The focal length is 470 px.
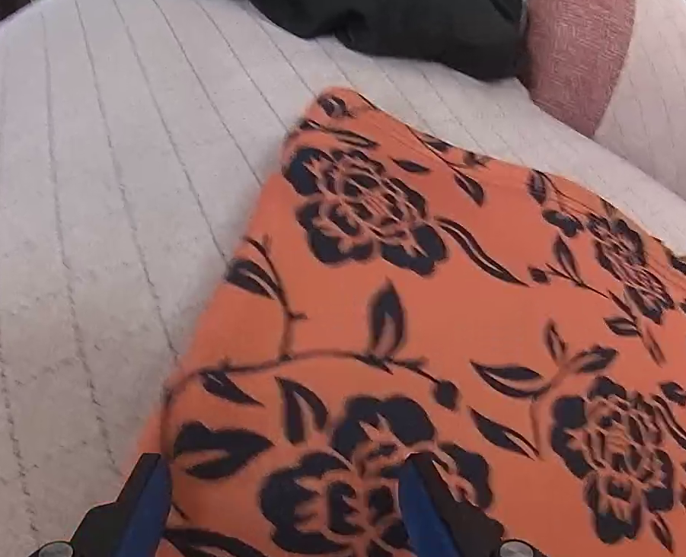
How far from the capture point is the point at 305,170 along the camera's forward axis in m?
0.223

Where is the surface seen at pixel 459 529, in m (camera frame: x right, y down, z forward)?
(0.024, 0.048, 0.080)

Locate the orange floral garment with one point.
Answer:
(496, 368)

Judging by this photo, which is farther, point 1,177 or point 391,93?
point 391,93

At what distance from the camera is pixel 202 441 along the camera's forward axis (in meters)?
0.134

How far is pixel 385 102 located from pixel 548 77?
0.673ft

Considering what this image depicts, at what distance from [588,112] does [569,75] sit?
0.045 m

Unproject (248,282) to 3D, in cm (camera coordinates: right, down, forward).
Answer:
(-3.6, 0.1, 17.8)

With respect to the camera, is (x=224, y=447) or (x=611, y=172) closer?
(x=224, y=447)

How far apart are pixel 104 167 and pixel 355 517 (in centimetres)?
21.6

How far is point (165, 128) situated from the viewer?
0.259 metres

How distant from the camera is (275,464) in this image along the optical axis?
0.136m

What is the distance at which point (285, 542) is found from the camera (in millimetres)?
123

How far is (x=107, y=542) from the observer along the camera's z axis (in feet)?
0.223

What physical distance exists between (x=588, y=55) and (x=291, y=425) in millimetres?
452

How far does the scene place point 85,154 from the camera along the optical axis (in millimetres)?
234

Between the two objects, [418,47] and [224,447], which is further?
[418,47]

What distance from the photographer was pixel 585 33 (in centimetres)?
37.4
